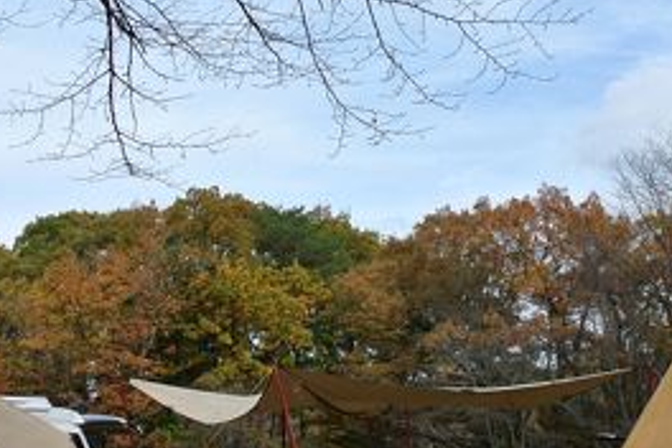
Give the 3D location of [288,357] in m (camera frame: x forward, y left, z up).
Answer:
(34.85, 1.30, -3.69)

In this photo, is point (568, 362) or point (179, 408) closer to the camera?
point (179, 408)

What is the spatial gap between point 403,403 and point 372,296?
20704 mm

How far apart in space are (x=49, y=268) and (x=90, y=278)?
1.64 m

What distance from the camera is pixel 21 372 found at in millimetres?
32581

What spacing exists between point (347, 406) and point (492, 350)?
683 inches

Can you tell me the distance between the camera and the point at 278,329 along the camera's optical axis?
3333cm

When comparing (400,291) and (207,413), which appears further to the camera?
(400,291)

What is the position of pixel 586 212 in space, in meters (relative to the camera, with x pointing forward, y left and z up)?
(29.39, -5.82, 0.26)

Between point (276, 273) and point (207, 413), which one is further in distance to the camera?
point (276, 273)

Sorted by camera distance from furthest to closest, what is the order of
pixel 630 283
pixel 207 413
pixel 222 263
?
1. pixel 222 263
2. pixel 630 283
3. pixel 207 413

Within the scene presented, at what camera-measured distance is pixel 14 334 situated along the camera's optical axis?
33841mm

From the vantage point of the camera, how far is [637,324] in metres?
28.5

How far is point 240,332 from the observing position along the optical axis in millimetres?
33743

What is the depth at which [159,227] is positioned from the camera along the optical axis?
34.3 metres

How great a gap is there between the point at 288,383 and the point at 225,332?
2282 centimetres

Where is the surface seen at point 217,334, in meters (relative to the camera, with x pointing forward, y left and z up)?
(33.53, 3.13, -2.94)

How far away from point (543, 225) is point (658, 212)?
346 centimetres

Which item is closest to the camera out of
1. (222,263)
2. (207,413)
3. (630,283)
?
(207,413)

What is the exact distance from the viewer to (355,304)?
33.9 metres

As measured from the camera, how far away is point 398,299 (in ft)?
107

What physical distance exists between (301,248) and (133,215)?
548 centimetres

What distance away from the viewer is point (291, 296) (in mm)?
34149
